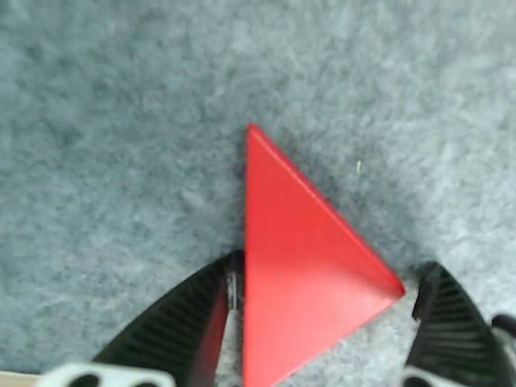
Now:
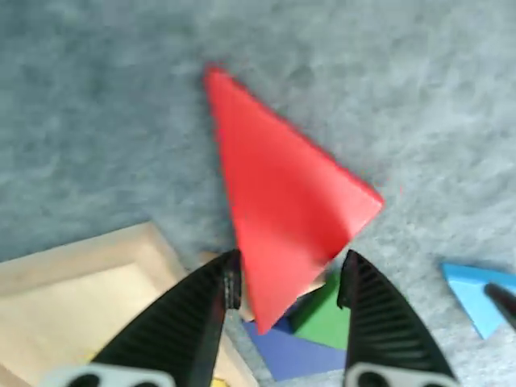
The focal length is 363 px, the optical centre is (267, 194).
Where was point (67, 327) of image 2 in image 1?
out of view
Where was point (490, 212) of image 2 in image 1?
out of view
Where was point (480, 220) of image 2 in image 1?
out of view
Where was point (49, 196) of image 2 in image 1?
[97, 322]
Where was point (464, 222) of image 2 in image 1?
out of view
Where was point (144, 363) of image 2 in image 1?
on the gripper
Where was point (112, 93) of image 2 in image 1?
[202, 258]
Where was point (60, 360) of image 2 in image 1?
out of view
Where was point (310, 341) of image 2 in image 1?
out of view
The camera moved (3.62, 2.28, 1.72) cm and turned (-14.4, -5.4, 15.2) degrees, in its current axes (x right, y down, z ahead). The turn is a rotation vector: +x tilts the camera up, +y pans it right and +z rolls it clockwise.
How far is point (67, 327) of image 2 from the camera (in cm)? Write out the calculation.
In image 1: out of view, so can't triangulate
Estimated depth: about 16.0 cm
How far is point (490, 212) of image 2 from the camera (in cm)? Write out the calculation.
In image 1: out of view, so can't triangulate
Estimated depth: about 12.8 cm
